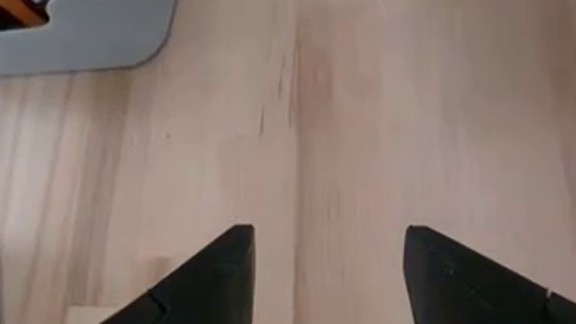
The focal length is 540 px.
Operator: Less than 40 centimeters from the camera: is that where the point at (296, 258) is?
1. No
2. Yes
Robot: 2. Yes
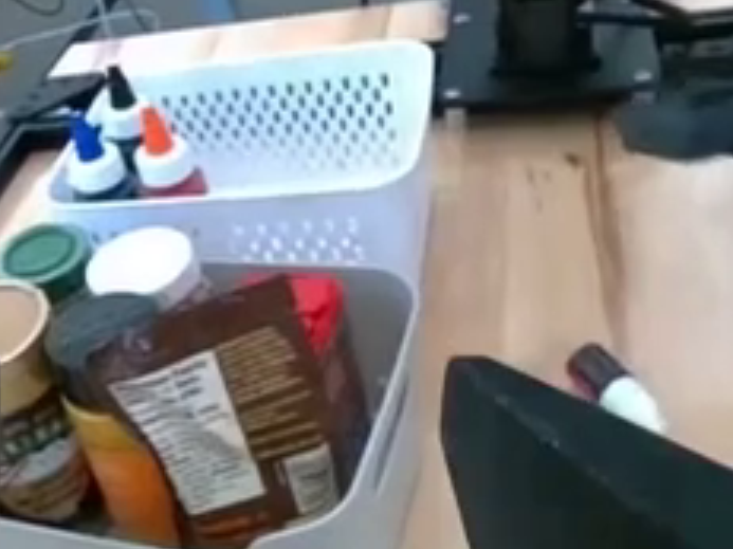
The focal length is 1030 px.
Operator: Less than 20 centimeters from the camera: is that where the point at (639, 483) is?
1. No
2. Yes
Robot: 2. Yes
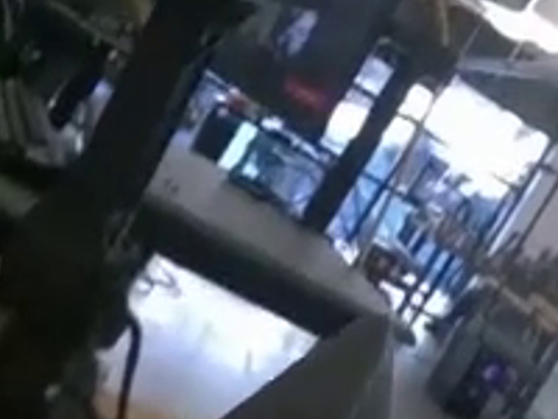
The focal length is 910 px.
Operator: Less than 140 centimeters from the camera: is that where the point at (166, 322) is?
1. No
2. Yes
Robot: 2. Yes
